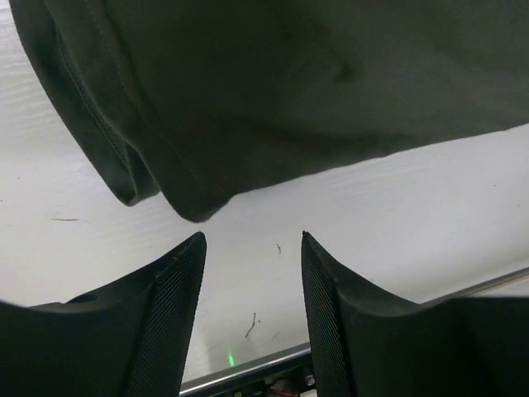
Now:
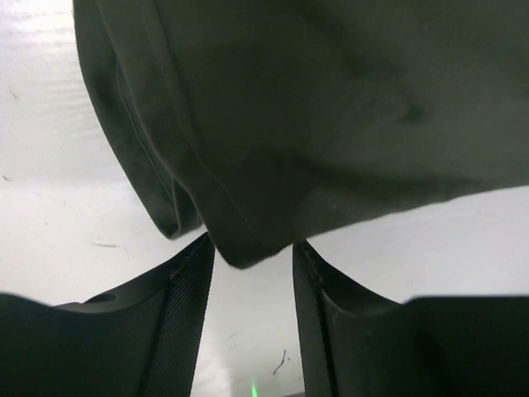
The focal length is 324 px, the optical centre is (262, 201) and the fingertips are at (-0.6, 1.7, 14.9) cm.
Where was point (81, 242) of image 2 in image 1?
[40, 218]
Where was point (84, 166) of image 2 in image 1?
[35, 139]
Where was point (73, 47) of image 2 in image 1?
[10, 16]
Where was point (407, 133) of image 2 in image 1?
[342, 91]
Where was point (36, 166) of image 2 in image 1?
out of view
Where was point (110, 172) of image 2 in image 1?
[62, 144]
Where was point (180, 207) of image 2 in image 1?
[135, 173]
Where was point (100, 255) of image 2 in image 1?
[61, 230]
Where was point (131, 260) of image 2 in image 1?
[92, 232]
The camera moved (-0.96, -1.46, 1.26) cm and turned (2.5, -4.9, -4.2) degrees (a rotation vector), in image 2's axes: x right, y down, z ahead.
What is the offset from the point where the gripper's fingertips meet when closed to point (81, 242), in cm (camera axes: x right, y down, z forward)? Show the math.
Match in image 1: (40, 218)
Lens distortion: small
With the camera's turn undone = (40, 218) rotated by (-2.5, 4.9, 4.2) degrees = (77, 216)
Disparity in y = 216 - 242 = -26 px
Pixels from centre = 216 - 201 = 15 px
Depth = (focal length * move down - pixels from centre * move ahead) / disparity = (324 * (-1.46) - 15 * 1.26) / (-26) = (-473.04 - 18.9) / (-26) = -491.94 / (-26) = 18.9 cm
Right of the camera = (x - centre x) * depth / focal length = (81 - 262) * 18.9 / 324 = -10.6 cm
Down from the camera = (y - centre y) * depth / focal length = (242 - 201) * 18.9 / 324 = 2.4 cm
From the fingertips = (right, down, depth) - fingertips = (-10.6, 2.4, 18.9) - (-0.6, 1.7, 14.9) = (-10.0, 0.7, 4.0) cm
Between the fingers? no
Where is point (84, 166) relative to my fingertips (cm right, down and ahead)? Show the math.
Match in image 1: (35, 139)
Lens distortion: small
With the camera's turn undone = (35, 139) rotated by (-2.5, 4.9, 4.2) degrees = (80, 142)
Disparity in y = 142 - 166 = -24 px
Pixels from centre = 142 - 201 = -59 px
Depth = (focal length * move down - pixels from centre * move ahead) / disparity = (324 * (-1.46) - (-59) * 1.26) / (-24) = (-473.04 - (-74.34)) / (-24) = -398.7 / (-24) = 16.6 cm
Right of the camera = (x - centre x) * depth / focal length = (84 - 262) * 16.6 / 324 = -9.1 cm
Down from the camera = (y - centre y) * depth / focal length = (166 - 201) * 16.6 / 324 = -1.8 cm
From the fingertips = (right, down, depth) - fingertips = (-9.1, -1.8, 16.6) - (-0.6, 1.7, 14.9) = (-8.5, -3.5, 1.7) cm
Between the fingers? no
